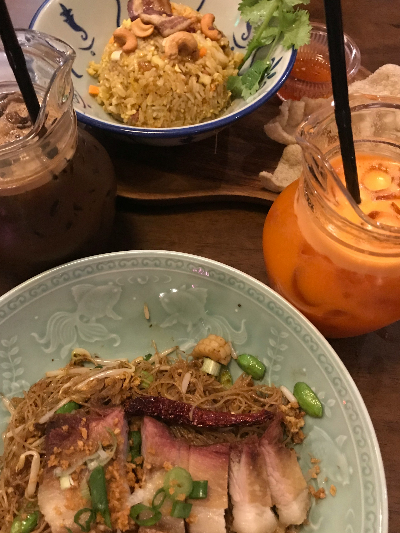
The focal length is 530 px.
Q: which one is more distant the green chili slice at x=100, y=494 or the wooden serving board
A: The wooden serving board
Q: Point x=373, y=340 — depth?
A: Around 0.36 m
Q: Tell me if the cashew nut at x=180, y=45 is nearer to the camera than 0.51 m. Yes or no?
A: Yes
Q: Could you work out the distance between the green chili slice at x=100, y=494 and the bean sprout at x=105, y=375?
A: Around 0.07 m
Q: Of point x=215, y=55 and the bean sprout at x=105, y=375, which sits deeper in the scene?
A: Point x=215, y=55
